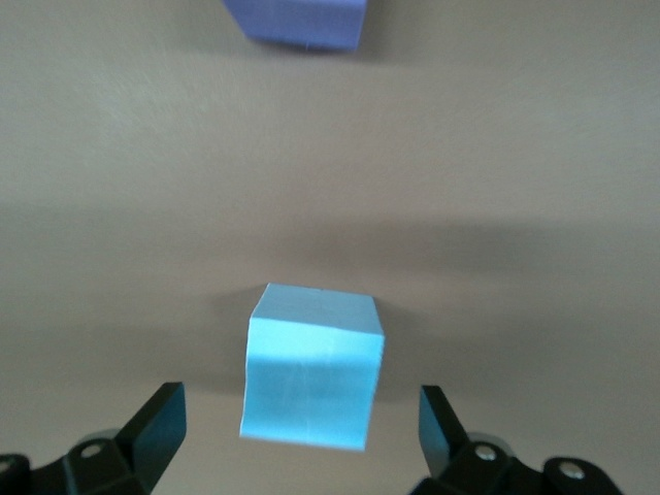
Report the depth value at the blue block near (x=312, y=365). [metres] Roughly 0.18 m.
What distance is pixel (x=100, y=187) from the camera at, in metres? Around 0.22 m.
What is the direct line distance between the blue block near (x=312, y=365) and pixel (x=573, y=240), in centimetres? Looks like 17 cm.
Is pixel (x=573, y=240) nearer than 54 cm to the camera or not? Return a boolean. true
